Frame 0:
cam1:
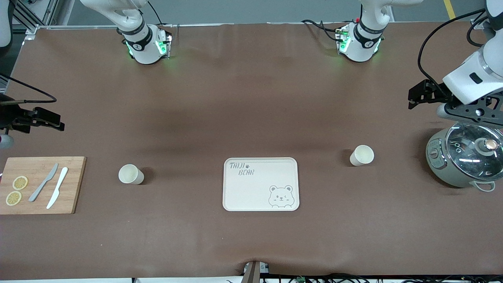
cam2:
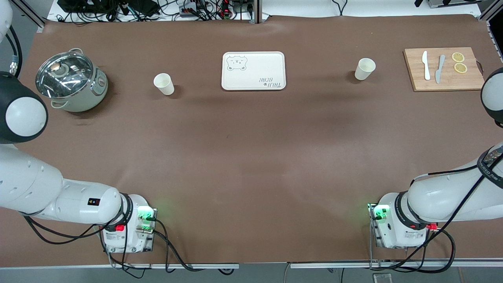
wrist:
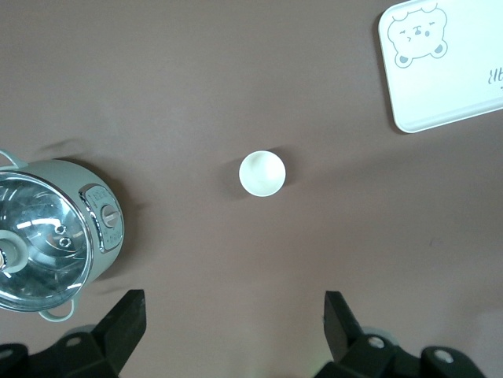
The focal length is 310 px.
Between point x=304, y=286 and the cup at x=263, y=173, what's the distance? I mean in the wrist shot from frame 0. About 10.1 inches
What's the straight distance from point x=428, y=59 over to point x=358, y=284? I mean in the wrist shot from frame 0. About 17.7 inches
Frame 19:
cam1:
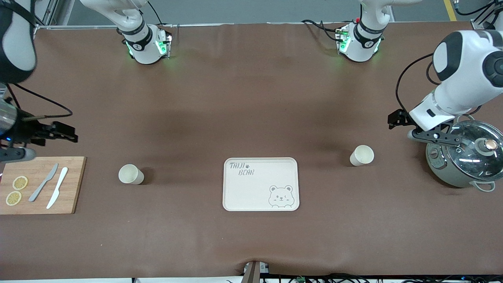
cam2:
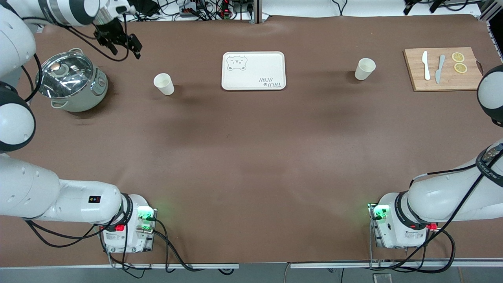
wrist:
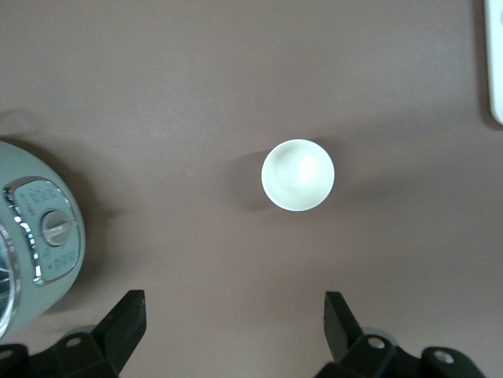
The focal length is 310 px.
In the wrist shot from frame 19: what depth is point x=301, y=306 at About 17.6 inches
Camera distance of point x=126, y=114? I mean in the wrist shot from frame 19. About 15.6 inches
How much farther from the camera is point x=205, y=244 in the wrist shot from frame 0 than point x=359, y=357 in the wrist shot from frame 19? 20.8 inches
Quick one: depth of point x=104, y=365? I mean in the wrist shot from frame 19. About 3.5 inches
